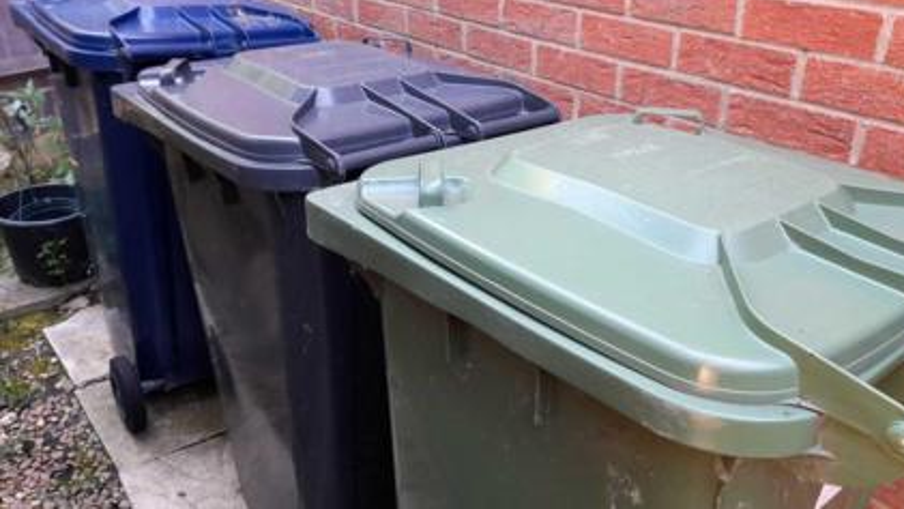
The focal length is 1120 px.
the concrete paving slab at (162, 424) depth (from camera): 2.62 m
